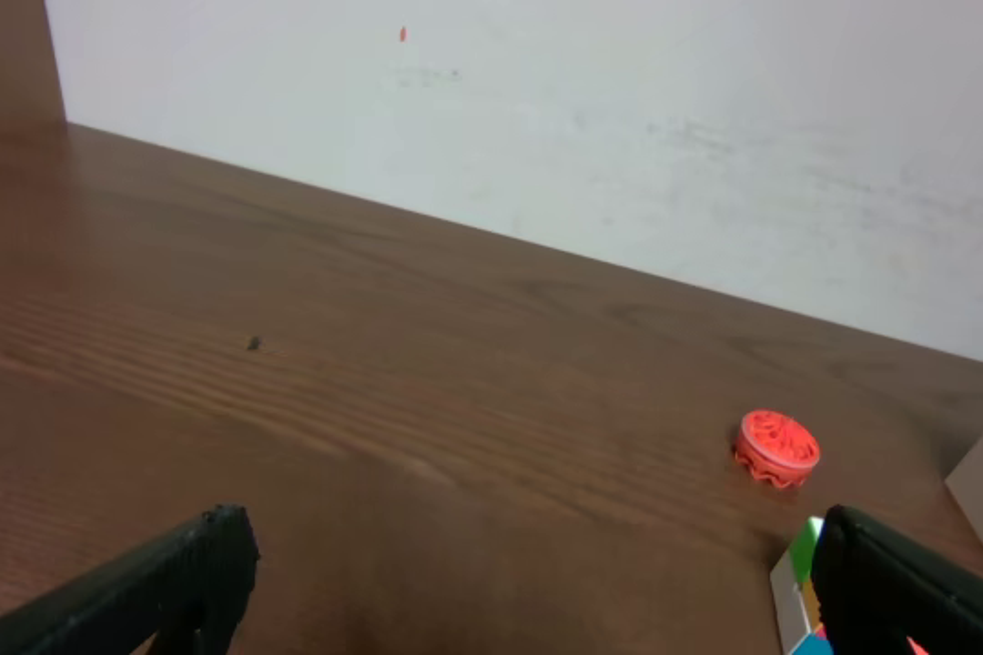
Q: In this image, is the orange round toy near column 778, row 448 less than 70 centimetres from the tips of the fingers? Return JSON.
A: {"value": true}
